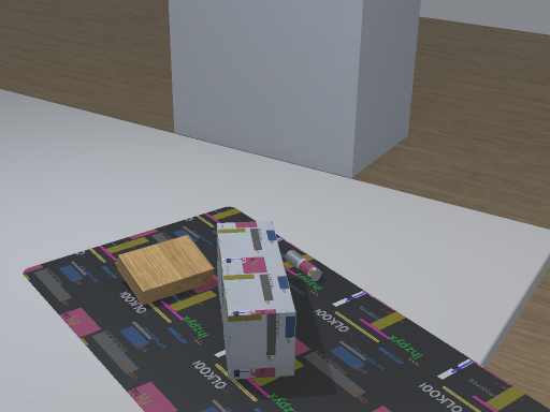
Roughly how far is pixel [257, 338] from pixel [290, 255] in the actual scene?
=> 10.3 inches
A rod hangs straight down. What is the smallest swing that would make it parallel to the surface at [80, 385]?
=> 90 deg
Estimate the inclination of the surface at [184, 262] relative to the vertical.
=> 75 deg
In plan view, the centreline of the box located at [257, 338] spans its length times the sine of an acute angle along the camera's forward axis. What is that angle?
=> 83 deg
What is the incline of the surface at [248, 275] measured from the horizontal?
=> 0 deg
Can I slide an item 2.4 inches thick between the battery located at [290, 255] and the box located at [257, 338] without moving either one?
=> no
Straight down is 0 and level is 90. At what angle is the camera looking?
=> 64 deg
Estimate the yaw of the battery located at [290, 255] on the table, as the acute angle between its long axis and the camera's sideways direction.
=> 58 deg
